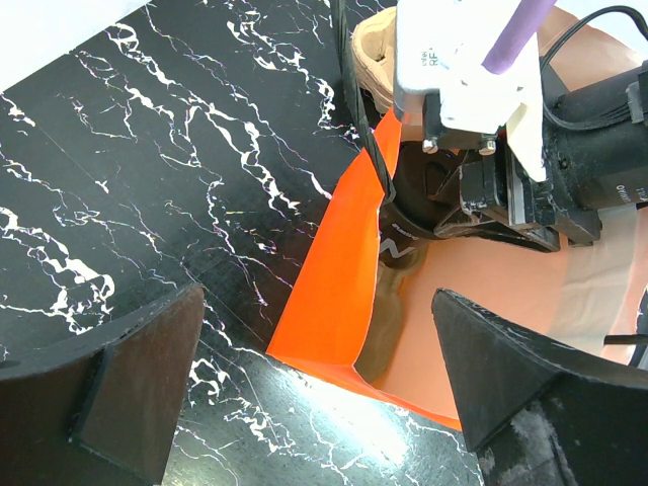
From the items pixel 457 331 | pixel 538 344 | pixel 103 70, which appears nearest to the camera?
pixel 538 344

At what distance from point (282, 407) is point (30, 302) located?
24.5 centimetres

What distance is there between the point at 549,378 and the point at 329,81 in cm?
46.0

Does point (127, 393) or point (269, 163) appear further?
point (269, 163)

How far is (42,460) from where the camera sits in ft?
0.217

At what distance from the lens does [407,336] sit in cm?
36.9

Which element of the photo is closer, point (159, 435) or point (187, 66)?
point (159, 435)

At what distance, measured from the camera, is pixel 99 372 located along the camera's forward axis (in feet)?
0.259

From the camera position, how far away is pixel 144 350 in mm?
99

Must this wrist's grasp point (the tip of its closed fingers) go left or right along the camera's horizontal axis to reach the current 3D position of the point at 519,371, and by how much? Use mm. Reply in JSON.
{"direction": "right", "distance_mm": 45}

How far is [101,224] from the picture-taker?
1.225 ft

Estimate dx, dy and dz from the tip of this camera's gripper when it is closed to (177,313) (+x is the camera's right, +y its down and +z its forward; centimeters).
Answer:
(-4.3, 0.1, -2.8)

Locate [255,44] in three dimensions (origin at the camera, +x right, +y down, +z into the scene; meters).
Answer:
(-0.082, -0.238, 0.461)

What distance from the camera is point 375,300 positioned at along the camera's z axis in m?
0.385

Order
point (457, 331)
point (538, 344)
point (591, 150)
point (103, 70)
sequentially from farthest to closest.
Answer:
1. point (103, 70)
2. point (591, 150)
3. point (457, 331)
4. point (538, 344)

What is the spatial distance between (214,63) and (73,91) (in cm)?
14.6

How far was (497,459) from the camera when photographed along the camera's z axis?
0.319 ft

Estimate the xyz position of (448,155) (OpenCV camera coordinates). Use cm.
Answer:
(9.4, -7.0, 30.2)

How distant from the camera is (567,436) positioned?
0.231ft

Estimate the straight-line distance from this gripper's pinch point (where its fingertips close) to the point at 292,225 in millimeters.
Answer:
277

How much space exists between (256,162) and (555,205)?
0.323 meters

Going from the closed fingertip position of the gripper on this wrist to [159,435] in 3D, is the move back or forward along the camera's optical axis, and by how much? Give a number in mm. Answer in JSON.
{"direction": "back", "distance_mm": 40}

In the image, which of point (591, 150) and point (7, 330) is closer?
point (591, 150)

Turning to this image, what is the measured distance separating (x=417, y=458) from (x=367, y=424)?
64mm

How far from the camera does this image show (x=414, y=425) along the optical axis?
15.93 inches

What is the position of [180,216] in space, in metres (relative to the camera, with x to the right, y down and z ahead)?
(-0.145, -0.031, 0.394)

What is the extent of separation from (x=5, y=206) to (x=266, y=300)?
9.97 inches
